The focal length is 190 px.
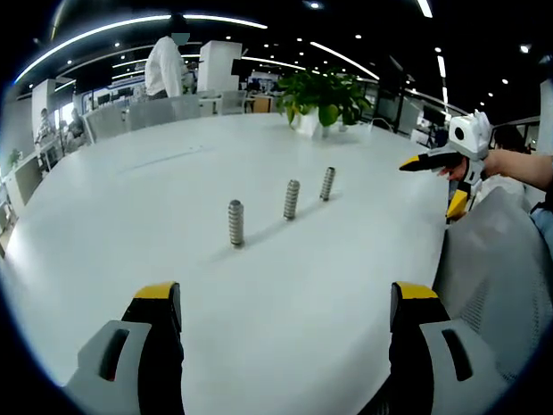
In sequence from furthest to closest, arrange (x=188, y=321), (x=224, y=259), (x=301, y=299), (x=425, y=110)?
(x=425, y=110)
(x=224, y=259)
(x=301, y=299)
(x=188, y=321)

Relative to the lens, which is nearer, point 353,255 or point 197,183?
point 353,255

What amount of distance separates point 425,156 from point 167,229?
0.456m

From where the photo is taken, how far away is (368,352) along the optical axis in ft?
0.378

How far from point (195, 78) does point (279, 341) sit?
5.799 meters

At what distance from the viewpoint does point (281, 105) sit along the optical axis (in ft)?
2.424

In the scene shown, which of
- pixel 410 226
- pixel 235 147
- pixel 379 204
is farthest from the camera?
pixel 235 147

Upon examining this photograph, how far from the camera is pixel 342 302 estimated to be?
16.4cm

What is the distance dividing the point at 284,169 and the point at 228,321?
1.101ft

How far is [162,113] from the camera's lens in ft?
2.647

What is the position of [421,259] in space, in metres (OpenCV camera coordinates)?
(0.212, 0.077, 0.210)

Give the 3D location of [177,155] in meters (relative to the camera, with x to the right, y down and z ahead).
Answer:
(-0.266, -0.137, 0.442)

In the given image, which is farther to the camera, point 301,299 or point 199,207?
point 199,207

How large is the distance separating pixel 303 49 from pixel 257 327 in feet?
20.361

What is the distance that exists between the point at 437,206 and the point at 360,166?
248 millimetres

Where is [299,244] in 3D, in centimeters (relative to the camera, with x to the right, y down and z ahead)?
(2.8, 4.6, 22.8)

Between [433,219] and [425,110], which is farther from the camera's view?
[425,110]

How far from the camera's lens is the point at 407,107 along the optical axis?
4.043m

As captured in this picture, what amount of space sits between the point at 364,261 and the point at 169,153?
528 millimetres

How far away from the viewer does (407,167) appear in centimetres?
30.3

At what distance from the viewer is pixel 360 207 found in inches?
12.29

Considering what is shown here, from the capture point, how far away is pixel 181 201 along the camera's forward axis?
0.919 feet

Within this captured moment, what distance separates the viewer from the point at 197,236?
222 mm
